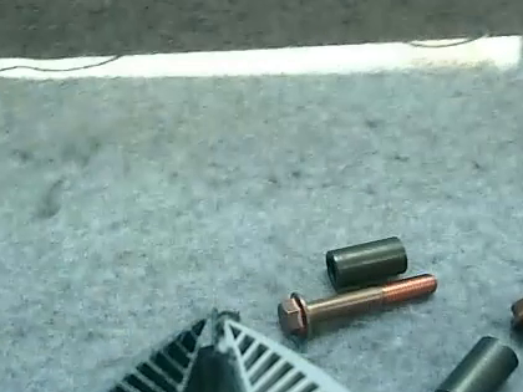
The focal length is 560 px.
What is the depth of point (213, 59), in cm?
37.0
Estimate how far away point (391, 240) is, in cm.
26.3
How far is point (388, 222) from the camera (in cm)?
28.8
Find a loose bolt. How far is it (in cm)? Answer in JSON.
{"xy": [354, 301], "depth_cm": 25.0}
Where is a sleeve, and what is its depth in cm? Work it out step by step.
Position in the image: (366, 262)
Opposite edges: (327, 273), (406, 256)
Apparent span = sqrt((406 - 327)^2 + (273 - 256)^2) = 81 px
True span ≈ 3.7 cm
Depth = focal length * true span / apparent span = 560 * 3.7 / 81 = 25.6 cm
